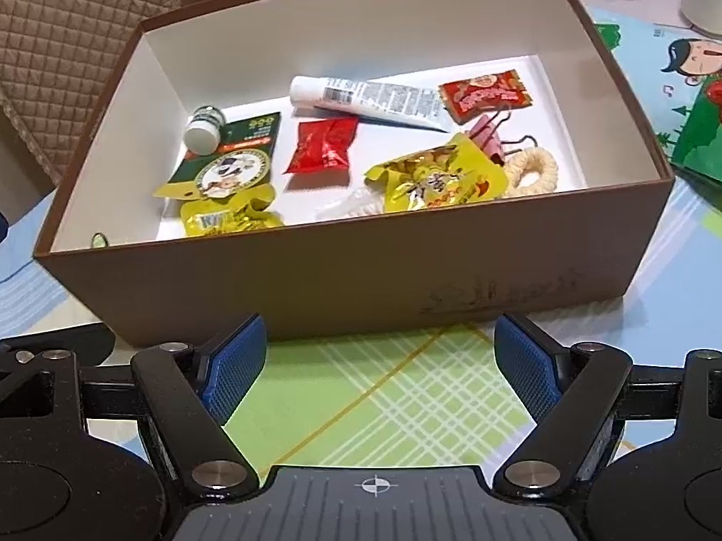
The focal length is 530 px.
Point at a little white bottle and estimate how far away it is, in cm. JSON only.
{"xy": [206, 128], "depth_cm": 43.2}
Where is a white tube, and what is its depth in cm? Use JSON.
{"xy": [368, 98], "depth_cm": 43.2}
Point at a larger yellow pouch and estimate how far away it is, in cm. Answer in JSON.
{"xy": [438, 180], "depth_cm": 34.4}
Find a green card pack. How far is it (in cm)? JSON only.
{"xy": [233, 163], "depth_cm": 42.8}
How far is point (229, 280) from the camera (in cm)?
27.0
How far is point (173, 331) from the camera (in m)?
0.321
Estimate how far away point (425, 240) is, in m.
0.247
